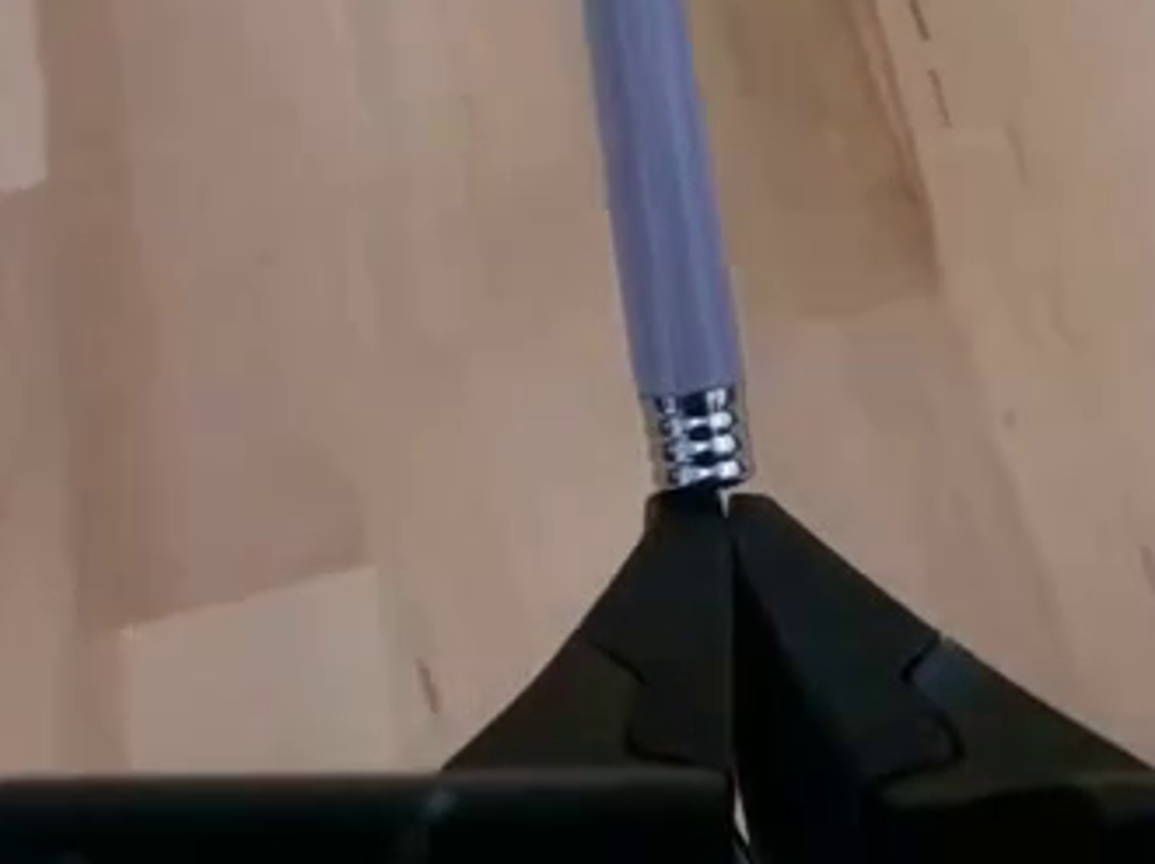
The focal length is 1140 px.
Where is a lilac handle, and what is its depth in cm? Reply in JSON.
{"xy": [638, 57], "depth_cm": 11.8}
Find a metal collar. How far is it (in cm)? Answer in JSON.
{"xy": [694, 438], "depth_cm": 10.9}
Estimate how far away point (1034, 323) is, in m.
0.175
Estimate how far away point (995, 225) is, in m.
0.180
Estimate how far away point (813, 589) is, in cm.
8.4
